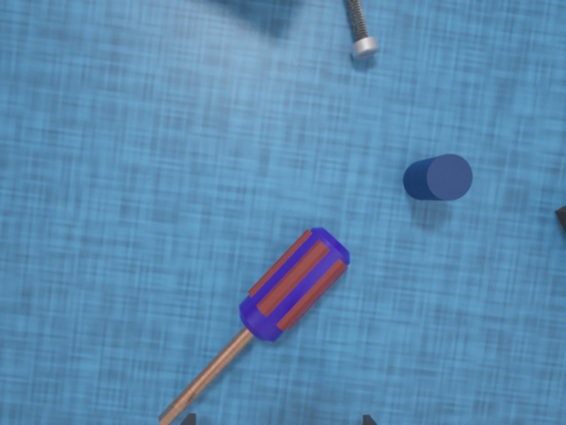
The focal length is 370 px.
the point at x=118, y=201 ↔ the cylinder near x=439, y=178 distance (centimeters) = 13.9
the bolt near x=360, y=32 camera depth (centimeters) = 16.4
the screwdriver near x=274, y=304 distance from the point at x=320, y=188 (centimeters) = 5.7
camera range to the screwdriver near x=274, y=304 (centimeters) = 15.1
